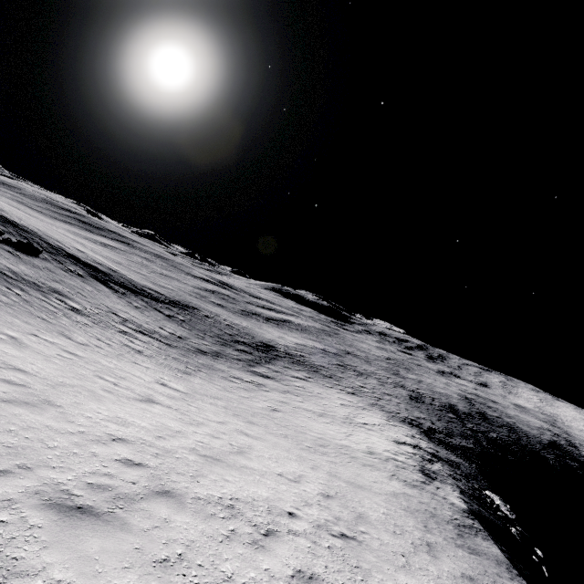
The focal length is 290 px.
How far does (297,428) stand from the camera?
54.6 feet

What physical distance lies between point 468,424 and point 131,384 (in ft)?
158

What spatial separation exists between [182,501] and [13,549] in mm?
2832

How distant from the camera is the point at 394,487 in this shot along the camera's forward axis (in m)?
12.7

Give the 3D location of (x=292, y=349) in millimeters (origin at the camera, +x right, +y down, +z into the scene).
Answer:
(72, 9052, 46344)

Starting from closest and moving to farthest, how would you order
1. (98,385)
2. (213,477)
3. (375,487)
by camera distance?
(213,477), (98,385), (375,487)

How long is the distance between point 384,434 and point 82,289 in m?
28.2

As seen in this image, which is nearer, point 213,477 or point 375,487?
point 213,477

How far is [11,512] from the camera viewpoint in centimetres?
387

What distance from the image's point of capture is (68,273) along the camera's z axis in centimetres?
2745

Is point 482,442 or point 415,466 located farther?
point 482,442

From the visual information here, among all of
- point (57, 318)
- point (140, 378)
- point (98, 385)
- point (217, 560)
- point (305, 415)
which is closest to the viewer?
point (217, 560)

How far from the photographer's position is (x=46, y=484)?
4.65 meters

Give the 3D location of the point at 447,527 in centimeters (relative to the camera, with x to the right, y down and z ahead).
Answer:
(581, 880, 1090)

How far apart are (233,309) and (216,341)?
1150 inches

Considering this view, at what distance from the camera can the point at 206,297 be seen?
61375 mm

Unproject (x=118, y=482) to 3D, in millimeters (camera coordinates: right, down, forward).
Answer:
(-3272, 3581, 5496)

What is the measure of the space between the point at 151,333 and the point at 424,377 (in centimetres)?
6342

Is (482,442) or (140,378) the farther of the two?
(482,442)

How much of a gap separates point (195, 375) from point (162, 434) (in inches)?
448

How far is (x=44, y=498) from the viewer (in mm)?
4340

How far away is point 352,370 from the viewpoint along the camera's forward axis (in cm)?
4881

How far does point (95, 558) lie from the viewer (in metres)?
3.77
